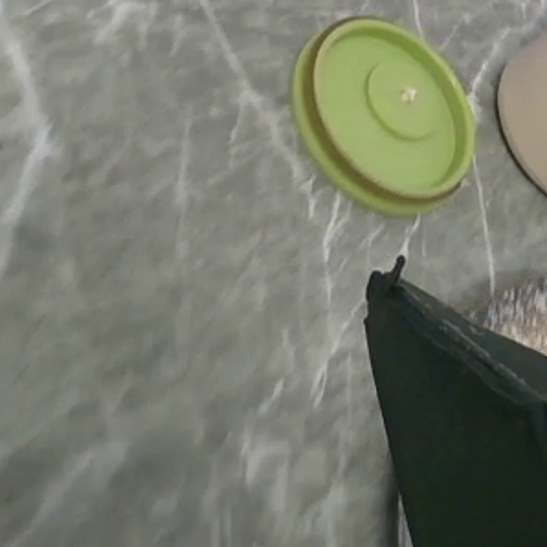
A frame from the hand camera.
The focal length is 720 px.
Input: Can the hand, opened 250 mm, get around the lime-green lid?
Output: yes
